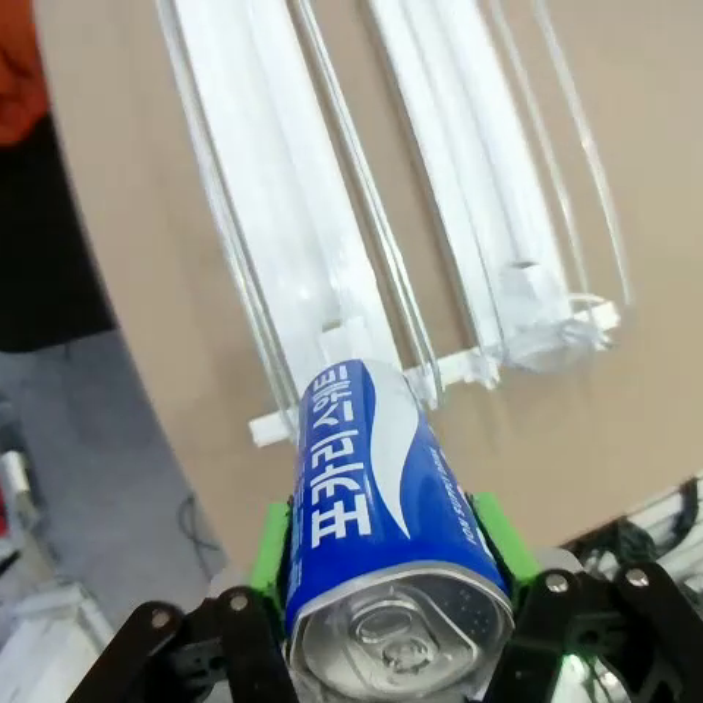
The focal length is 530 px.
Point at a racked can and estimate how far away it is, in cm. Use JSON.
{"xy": [397, 604], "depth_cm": 10.2}
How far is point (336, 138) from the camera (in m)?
0.293
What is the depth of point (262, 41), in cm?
27.2
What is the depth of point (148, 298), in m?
0.305
